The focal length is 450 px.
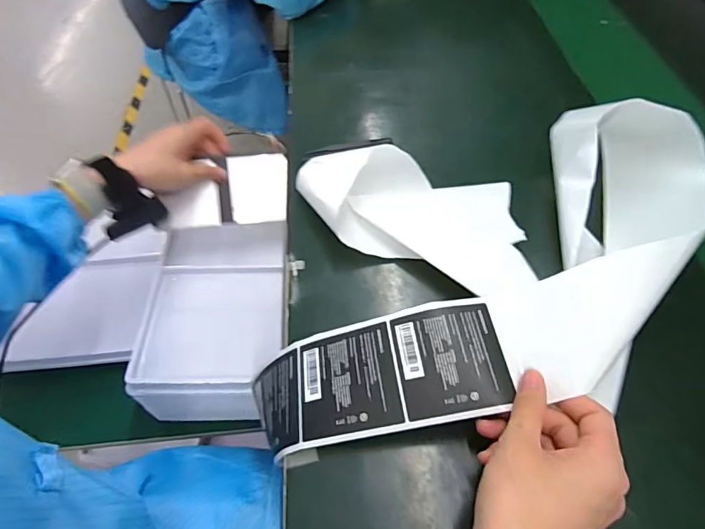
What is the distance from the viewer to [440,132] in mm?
558

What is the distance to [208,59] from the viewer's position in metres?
1.035

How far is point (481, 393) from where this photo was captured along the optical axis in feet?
1.060

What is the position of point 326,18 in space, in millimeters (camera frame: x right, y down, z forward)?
(-45, -416, 770)

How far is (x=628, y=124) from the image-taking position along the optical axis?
0.474m

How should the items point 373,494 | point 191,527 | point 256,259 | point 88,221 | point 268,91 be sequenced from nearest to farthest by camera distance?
1. point 373,494
2. point 191,527
3. point 88,221
4. point 256,259
5. point 268,91

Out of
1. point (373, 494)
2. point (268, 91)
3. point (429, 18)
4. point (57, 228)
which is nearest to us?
point (373, 494)

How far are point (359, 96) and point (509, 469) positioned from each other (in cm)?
50.7

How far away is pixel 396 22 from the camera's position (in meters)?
0.742

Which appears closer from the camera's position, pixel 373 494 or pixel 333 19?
pixel 373 494

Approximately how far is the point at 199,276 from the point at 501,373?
1.362 ft

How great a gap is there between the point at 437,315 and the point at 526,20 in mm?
533

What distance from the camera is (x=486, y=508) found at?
25.7cm

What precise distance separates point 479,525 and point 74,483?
0.251m

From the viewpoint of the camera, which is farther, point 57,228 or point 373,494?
point 57,228

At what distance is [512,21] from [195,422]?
0.718 m

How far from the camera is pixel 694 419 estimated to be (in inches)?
13.72

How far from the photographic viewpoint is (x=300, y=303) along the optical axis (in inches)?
16.68

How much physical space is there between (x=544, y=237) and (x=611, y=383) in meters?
0.157

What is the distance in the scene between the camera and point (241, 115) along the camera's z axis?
114.0 cm

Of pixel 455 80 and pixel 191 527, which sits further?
pixel 455 80

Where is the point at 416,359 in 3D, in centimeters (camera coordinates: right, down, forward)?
(4.9, 7.1, 34.4)

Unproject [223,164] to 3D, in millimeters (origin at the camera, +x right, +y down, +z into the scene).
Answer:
(-164, -126, 576)
